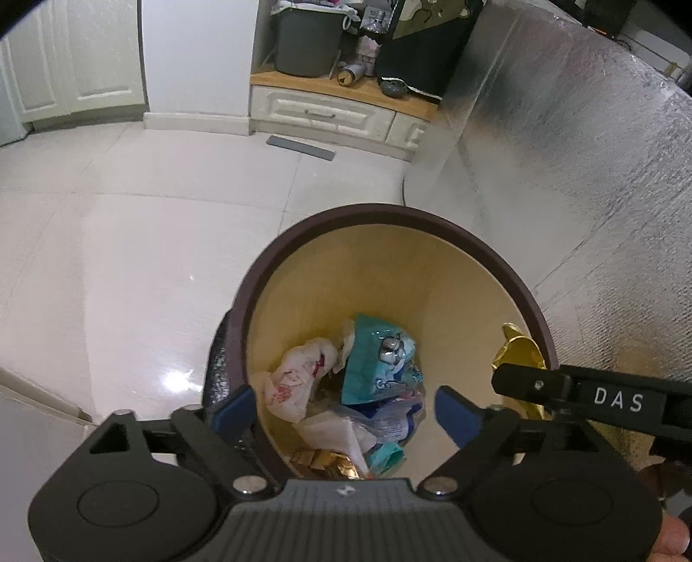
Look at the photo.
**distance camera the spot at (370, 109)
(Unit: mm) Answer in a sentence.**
Seen from the camera, the spot at (370, 109) lies at a depth of 911 millimeters.

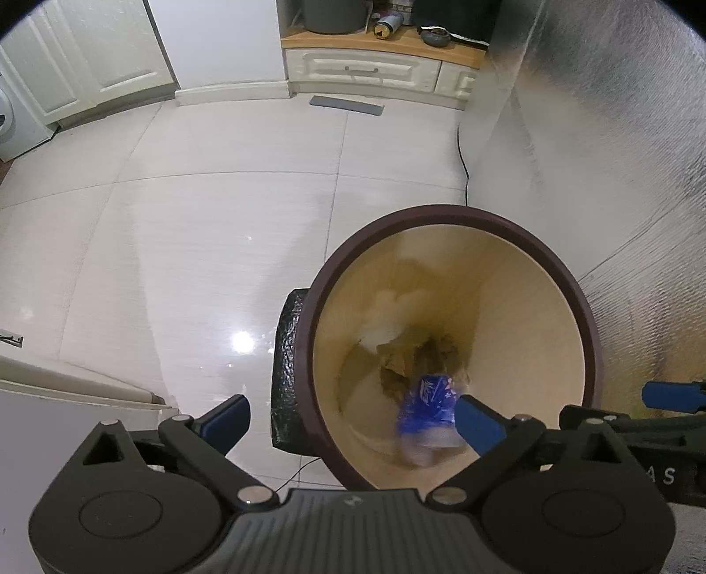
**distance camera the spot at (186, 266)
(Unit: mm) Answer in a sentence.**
Seen from the camera, the spot at (186, 266) lies at a depth of 769 millimeters.

